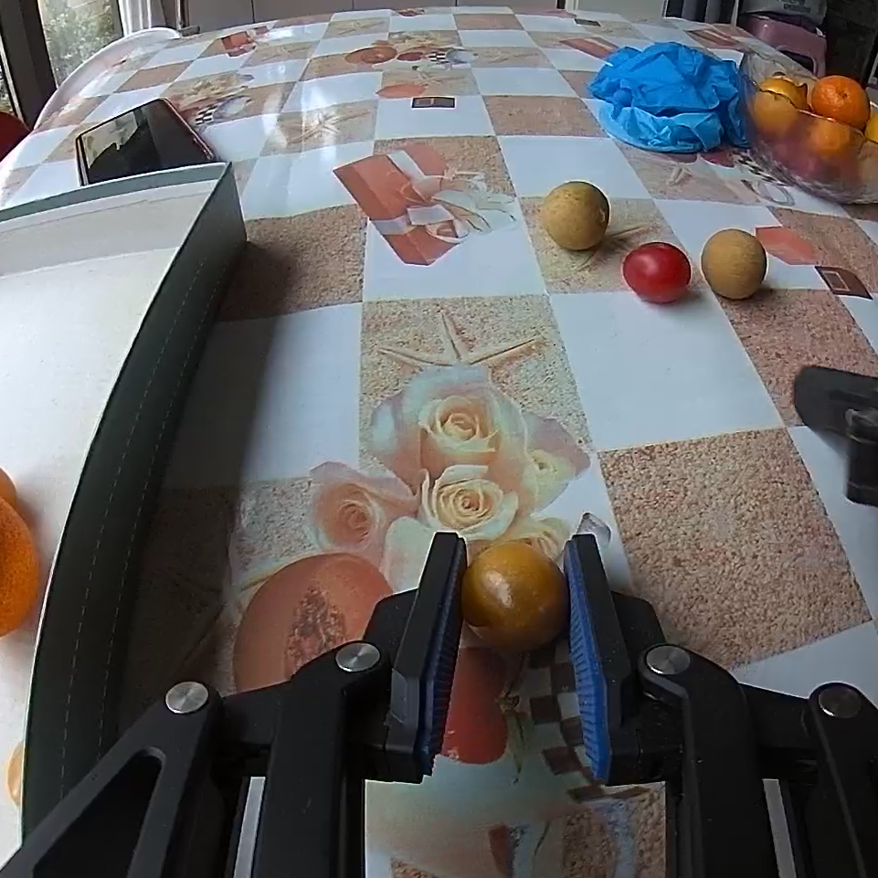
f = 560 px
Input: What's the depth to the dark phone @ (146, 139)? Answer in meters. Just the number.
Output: 0.256
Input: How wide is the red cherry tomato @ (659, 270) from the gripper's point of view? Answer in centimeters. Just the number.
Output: 2.3
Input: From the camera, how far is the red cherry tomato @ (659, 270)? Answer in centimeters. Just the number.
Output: 18.2
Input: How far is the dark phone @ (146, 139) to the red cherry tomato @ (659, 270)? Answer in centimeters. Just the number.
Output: 30.2
